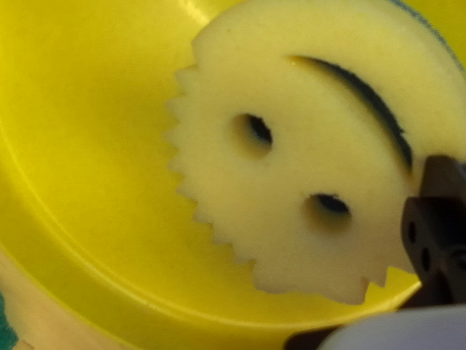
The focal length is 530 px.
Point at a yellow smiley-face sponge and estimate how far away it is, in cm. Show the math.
Position in the image: (304, 142)
Endpoints: (213, 233), (433, 29)
Size in the image = √((433 − 213)² + (233 − 29)²) = 300 px
Physical size ≈ 9.8 cm
Depth = focal length × physical size / size in the image = 530 × 9.8 / 300 = 17.3 cm
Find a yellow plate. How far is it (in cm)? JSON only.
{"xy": [67, 105], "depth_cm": 22.6}
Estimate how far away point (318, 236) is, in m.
0.17
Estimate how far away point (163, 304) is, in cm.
26.3
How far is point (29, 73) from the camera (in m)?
0.22
